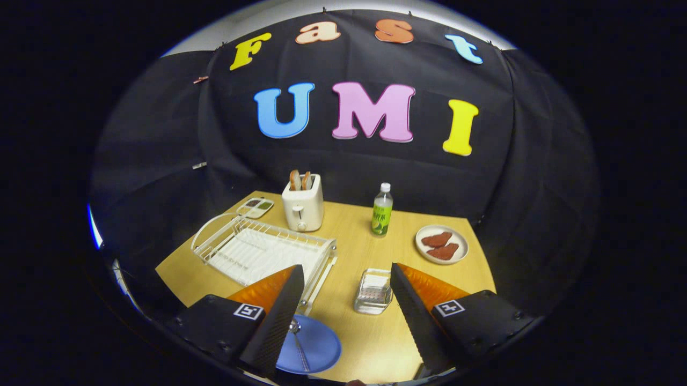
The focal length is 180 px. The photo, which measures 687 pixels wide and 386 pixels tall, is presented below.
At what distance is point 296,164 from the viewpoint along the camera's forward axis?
83.4 cm

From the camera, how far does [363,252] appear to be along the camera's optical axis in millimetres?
531

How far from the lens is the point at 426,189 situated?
0.77m

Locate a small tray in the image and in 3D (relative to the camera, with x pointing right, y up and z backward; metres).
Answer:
(256, 207), at (-0.427, -0.038, -0.739)

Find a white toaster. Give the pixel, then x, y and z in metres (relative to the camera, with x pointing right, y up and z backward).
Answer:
[303,206], at (-0.146, -0.025, -0.559)

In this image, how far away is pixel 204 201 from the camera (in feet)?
2.79

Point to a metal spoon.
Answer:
(298, 343)

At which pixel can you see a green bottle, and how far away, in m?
(381, 212), 0.541 m

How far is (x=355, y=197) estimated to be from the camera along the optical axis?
86.6cm

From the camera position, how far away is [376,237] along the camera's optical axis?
1.962ft

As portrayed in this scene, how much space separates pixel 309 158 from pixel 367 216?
412 millimetres

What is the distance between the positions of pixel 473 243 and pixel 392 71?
85.3 cm

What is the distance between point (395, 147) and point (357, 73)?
16.22 inches

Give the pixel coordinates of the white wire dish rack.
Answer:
(257, 249)

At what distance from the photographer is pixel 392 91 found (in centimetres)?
57.1

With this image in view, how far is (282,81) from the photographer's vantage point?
0.61 meters

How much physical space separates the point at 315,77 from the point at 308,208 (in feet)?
2.14

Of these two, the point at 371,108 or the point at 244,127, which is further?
the point at 244,127

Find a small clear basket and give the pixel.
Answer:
(373, 292)

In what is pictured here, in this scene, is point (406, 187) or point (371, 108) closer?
point (371, 108)

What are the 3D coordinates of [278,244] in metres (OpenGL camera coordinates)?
(-0.231, -0.168, -0.537)

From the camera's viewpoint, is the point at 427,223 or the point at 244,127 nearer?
the point at 427,223

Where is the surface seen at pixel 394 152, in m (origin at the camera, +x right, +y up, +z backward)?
(0.199, 0.234, -0.713)
